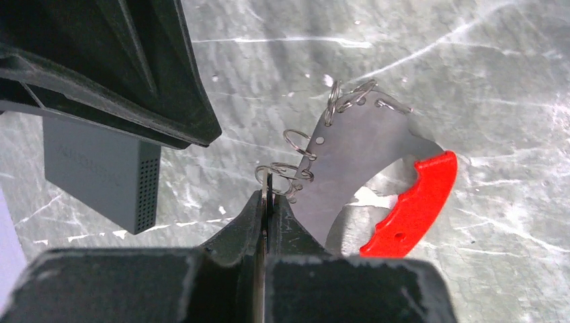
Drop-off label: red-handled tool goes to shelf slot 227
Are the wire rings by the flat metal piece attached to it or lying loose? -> They are attached along its edge.
The spot at <370, 81> is further than the counter at <470, 67> by how much in mm? Just the number. -> 24
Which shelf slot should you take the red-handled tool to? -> Slot 227
For this image, is the camera closer to the spot at <64, 163> or not, when compared with the spot at <500, 100>? Return a boolean. -> False
The counter at <470, 67> and the spot at <247, 39>: distance in mm? Just the number. -> 145
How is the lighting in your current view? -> Bright and fairly even
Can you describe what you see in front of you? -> Black gripper parts are over a grey marbled surface holding a flat metal tool with a red handle and wire rings, with a dark box off to the left.
